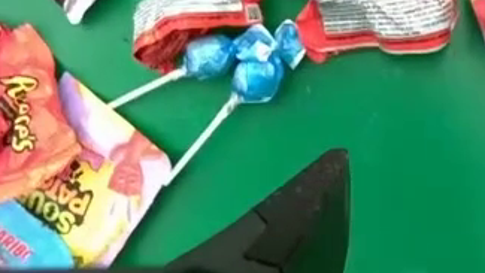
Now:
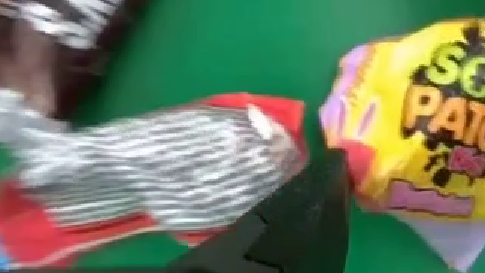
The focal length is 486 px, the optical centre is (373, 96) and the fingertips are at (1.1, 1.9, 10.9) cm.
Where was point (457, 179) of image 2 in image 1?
out of view
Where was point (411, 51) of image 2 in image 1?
out of view
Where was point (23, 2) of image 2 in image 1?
out of view
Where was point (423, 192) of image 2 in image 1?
out of view
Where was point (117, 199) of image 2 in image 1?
[356, 20]
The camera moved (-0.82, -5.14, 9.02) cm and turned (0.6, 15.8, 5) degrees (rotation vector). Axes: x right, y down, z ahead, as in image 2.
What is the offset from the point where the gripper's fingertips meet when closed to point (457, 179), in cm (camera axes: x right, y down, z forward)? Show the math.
In image 1: out of view, so can't triangulate
Estimated depth: about 11.1 cm
Right of the camera = (x - centre x) * depth / focal length = (457 - 373) * 11.1 / 486 = 1.9 cm
Down from the camera = (y - centre y) * depth / focal length = (179 - 96) * 11.1 / 486 = 1.9 cm
From the fingertips = (right, down, depth) - fingertips = (1.9, 1.9, 11.1) - (1.1, 1.9, 10.9) = (0.8, 0.0, 0.2) cm
Between the fingers? yes
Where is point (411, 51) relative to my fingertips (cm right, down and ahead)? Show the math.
In image 1: out of view, so can't triangulate
Estimated depth: about 11.4 cm
Right of the camera = (x - centre x) * depth / focal length = (411 - 373) * 11.4 / 486 = 0.9 cm
Down from the camera = (y - centre y) * depth / focal length = (51 - 96) * 11.4 / 486 = -1.1 cm
From the fingertips = (right, down, depth) - fingertips = (0.9, -1.1, 11.4) - (1.1, 1.9, 10.9) = (-0.2, -3.0, 0.5) cm
Between the fingers? no
